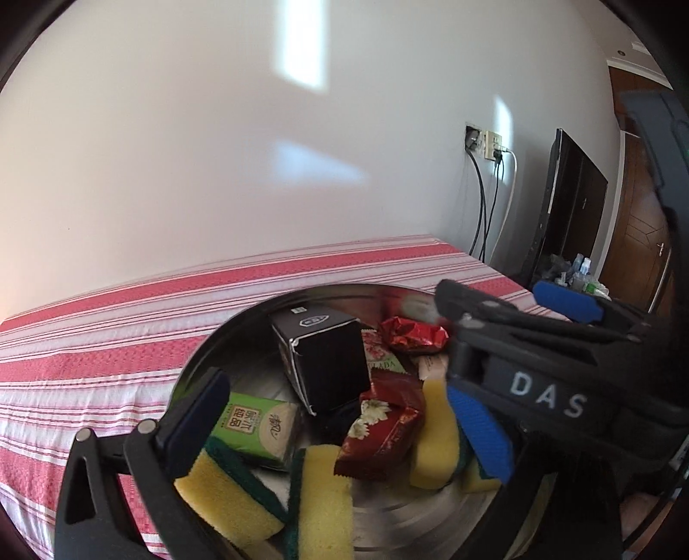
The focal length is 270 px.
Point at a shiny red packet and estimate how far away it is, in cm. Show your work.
Pixel: (414, 336)
Edge pixels: (408, 355), (416, 321)
Apparent size = √((416 - 408)² + (355 - 321)²) = 35 px
Physical size ≈ 3.4 cm
Distance = focal length · physical size / apparent size = 270 · 3.4 / 35 = 26.2 cm
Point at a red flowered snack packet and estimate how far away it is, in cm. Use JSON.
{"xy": [379, 435], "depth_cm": 12.0}
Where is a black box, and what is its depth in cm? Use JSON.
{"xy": [323, 362], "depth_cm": 16.6}
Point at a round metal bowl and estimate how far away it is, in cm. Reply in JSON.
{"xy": [241, 328], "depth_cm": 20.2}
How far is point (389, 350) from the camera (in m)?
0.248
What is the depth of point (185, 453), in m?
0.063
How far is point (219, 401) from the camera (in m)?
0.089
